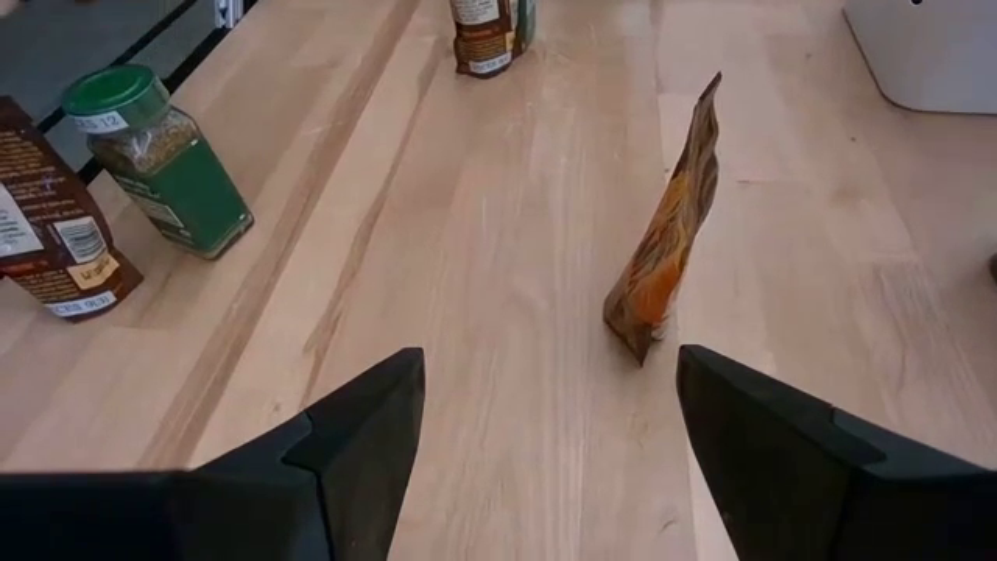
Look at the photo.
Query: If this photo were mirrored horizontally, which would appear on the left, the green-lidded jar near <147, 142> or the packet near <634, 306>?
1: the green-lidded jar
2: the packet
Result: 2
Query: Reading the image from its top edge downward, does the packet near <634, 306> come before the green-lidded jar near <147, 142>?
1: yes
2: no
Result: 2
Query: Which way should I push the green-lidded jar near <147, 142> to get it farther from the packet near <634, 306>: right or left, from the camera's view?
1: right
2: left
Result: 2
